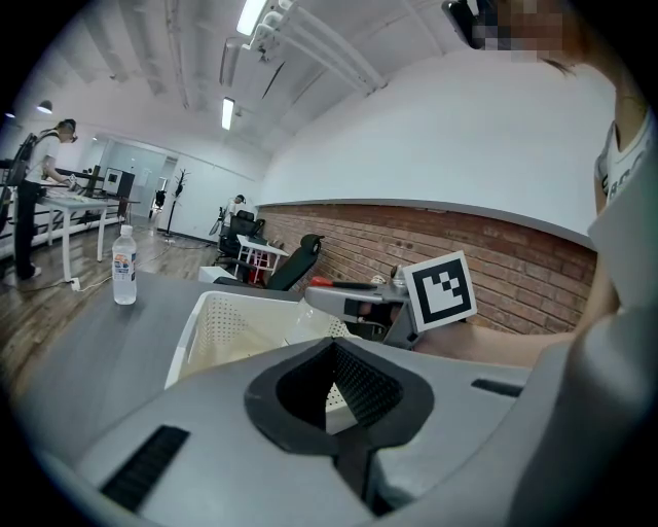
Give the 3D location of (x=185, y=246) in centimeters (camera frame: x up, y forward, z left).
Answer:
(35.2, 283.8, 334.3)

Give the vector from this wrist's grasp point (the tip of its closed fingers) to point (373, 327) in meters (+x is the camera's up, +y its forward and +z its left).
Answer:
(-0.040, 0.096, -0.054)

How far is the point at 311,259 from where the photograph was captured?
1122 millimetres

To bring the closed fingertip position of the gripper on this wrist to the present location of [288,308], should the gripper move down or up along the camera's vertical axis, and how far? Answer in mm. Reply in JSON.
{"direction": "down", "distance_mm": 56}

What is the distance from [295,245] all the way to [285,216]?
78.0 centimetres

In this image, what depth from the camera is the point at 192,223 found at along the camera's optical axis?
3.396 metres

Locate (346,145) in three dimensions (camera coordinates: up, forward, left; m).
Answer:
(1.116, 1.289, -0.164)

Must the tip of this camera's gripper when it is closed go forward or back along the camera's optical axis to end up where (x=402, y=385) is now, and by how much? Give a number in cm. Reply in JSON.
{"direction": "back", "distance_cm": 6.0}

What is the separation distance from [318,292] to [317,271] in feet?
4.244

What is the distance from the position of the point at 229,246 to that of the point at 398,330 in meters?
2.971

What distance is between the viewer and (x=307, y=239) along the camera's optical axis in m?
1.305

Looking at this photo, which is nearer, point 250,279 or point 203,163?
point 250,279

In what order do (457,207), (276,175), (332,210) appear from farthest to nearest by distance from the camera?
(276,175)
(332,210)
(457,207)

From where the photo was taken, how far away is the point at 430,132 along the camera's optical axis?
0.683m

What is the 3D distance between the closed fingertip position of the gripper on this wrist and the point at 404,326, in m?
0.071

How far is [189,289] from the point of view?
436mm

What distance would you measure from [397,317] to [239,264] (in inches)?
60.06

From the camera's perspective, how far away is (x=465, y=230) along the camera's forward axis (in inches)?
24.76

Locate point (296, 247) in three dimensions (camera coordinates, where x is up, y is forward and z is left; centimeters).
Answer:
(17.5, 188.8, 41.0)

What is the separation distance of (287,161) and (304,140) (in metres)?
0.589

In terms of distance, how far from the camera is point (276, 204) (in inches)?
102.65

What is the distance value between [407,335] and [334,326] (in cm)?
31.3

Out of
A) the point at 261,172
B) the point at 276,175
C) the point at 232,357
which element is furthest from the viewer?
the point at 261,172

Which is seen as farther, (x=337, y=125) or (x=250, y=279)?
(x=250, y=279)

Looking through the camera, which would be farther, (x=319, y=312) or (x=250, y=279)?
(x=250, y=279)

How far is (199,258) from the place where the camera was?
8.414ft

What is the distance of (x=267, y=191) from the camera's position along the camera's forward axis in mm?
3222
